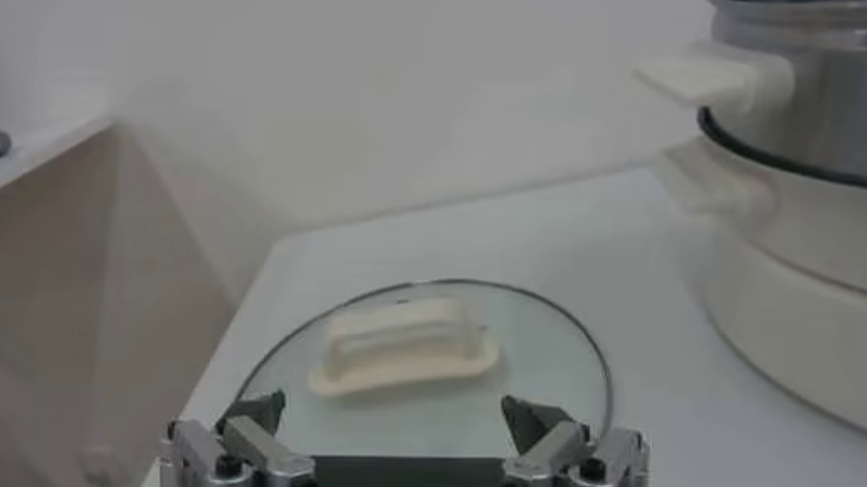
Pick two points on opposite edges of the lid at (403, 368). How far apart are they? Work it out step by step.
Real size ≈ 28.0 cm
Edge pixels: (256, 368), (607, 368)
Apparent size = 607 - 256 = 351 px
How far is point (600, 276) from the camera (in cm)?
47.1
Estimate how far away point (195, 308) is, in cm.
81.8
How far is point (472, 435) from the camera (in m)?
0.364
